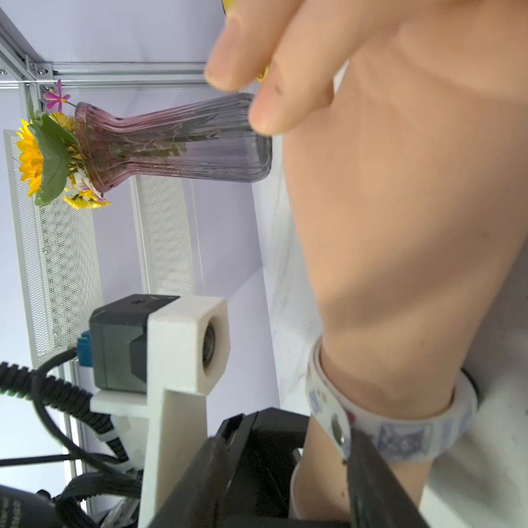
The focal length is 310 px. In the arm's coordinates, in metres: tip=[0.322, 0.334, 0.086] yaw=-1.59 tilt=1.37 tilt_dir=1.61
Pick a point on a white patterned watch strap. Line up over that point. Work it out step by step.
White patterned watch strap: pixel (407, 441)
Spot straight below the gripper: (488, 412)
Error right in the image ~ 0.009 m (measured parallel to the ground, though from here the point appears left of the landing spot)
Error up in the image ~ 0.008 m (measured parallel to the ground, though from here the point appears below the landing spot)
Image right, in the arm's axes = (cos(yaw), sin(yaw)) = (cos(-1.59), sin(-1.59)) = (-0.019, -1.000)
Image up, in the arm's axes = (-sin(yaw), cos(yaw)) = (1.000, -0.019)
Move = error right * image right + error up * image up = 0.009 * (-0.019, -1.000) + 0.008 * (1.000, -0.019) = (0.008, -0.009) m
Goal = tip + move = (0.322, 0.334) + (0.008, -0.009) = (0.330, 0.325) m
Distance to move = sqrt(0.008**2 + (-0.009)**2) = 0.012 m
Lined up before the move (within 0.02 m)? 0.012 < 0.02, so yes
